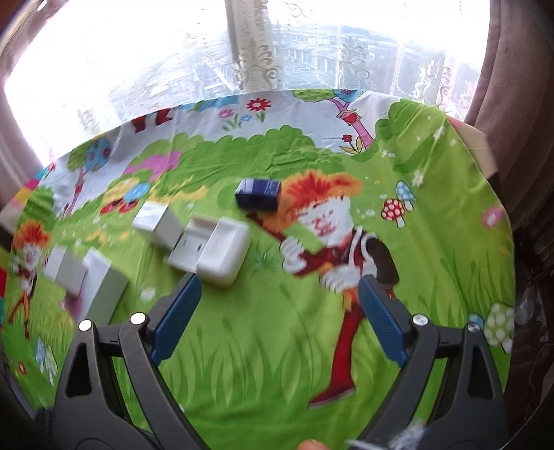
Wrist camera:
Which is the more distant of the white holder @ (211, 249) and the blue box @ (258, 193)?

the blue box

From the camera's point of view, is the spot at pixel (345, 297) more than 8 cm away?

yes

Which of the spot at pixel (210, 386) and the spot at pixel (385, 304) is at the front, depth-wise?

the spot at pixel (385, 304)

